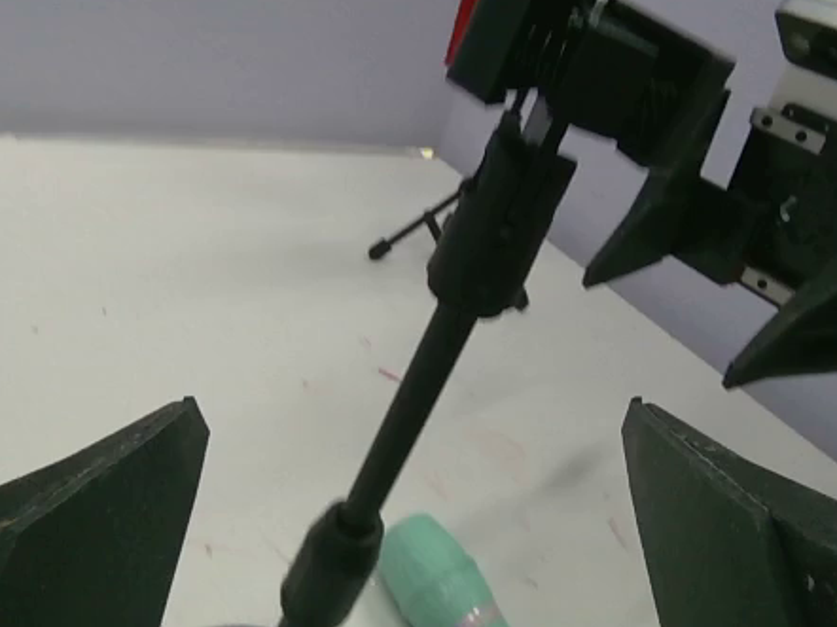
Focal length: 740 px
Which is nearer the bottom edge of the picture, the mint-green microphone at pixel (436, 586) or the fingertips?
the mint-green microphone at pixel (436, 586)
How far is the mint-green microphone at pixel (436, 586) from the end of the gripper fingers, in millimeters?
239
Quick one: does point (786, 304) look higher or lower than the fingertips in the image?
higher
